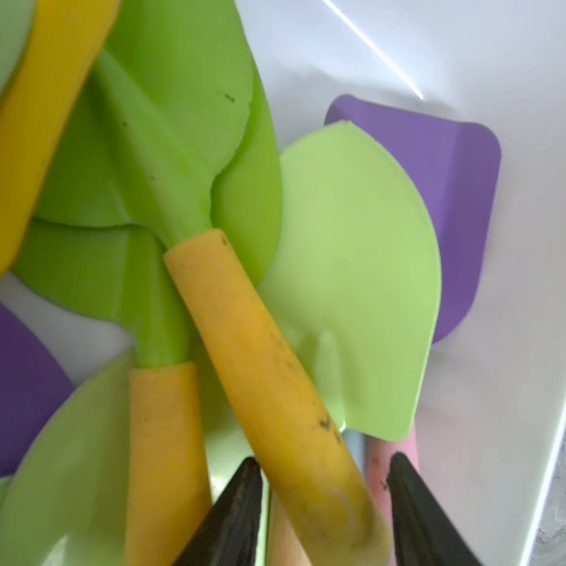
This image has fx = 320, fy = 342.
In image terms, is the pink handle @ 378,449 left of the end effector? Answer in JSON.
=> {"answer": false}
